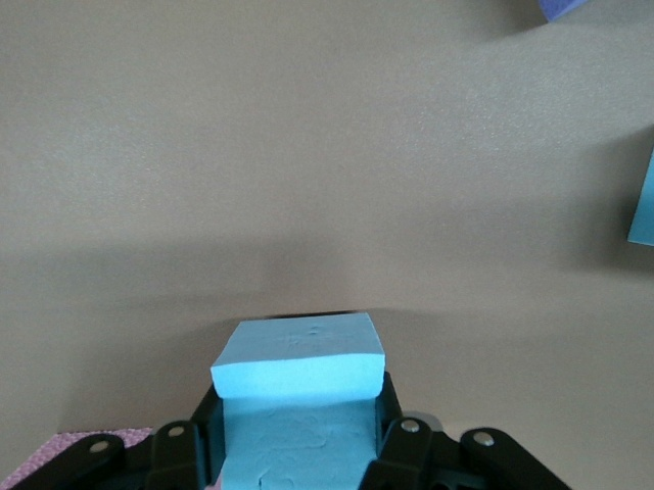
is point (436, 446) further away than 2 inches from cam
Yes or no? Answer: yes
How much distance separates the camera from point (378, 147) (inches)? Just the number. Answer: 7.5
What depth would a depth sensor at the camera report for point (267, 444) (inches)? Just the number. Answer: 5.2
Estimate how far point (378, 147) lies from point (501, 393) in the physical scene. Answer in inches. Just the number. Answer: 5.6
What's the z-distance of point (11, 278) from the camera (inches)? Just the number. Answer: 8.1
what is distance of point (290, 100) to the camera
Answer in inches. Just the number. Answer: 7.3
what is distance of point (501, 393) to the camera
Answer in inches. Just the number. Answer: 8.2
